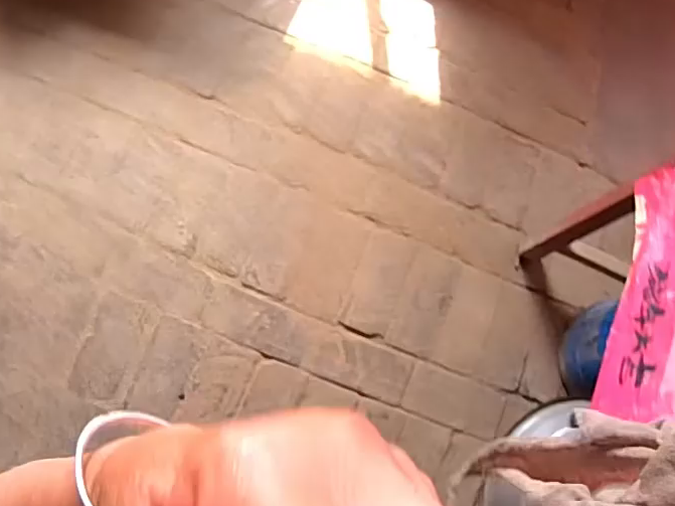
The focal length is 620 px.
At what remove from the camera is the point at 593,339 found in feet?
4.16

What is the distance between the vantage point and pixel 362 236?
141.0 cm

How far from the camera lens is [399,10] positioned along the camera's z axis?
61.65 inches

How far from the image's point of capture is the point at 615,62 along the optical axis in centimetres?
167.7

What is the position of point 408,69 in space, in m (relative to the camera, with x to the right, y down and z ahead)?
(0.185, -0.463, 1.532)

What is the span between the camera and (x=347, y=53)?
150.2 centimetres

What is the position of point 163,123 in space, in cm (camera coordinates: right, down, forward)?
(-40.3, -30.0, 139.1)

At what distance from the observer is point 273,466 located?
4.37 inches

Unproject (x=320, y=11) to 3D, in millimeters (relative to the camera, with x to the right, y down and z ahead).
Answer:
(-38, -619, 1515)

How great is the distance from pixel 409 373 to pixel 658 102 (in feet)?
3.81

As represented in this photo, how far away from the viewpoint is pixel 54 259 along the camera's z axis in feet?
4.20

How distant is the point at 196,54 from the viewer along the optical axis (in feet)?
4.76

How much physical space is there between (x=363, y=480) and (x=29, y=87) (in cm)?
152.8

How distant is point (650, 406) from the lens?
0.70 meters
